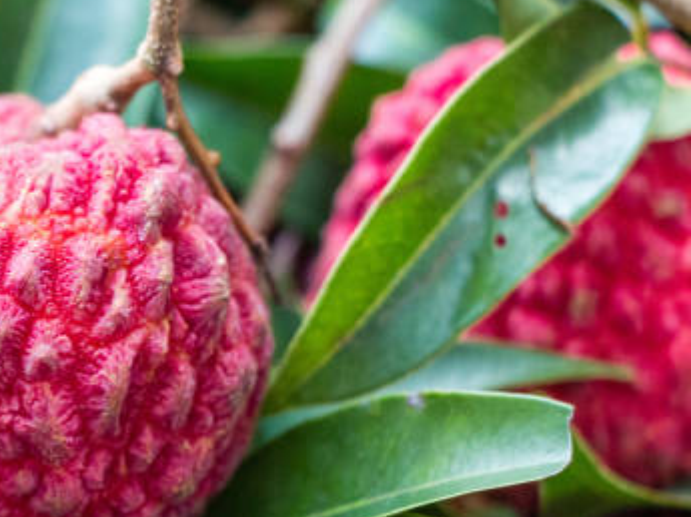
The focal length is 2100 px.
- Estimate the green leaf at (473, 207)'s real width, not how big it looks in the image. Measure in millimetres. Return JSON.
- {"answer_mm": 12}
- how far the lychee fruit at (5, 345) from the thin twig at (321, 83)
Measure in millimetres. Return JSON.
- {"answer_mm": 55}
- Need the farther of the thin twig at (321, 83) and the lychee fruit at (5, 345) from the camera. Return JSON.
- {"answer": "thin twig"}
